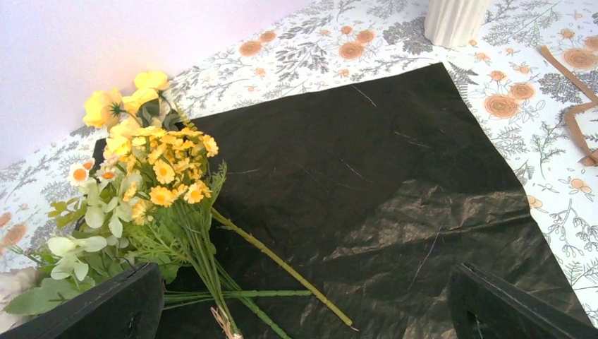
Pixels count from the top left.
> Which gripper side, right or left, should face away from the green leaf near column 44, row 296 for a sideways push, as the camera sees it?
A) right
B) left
A
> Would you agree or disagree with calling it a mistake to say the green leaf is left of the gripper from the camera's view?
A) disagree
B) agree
A
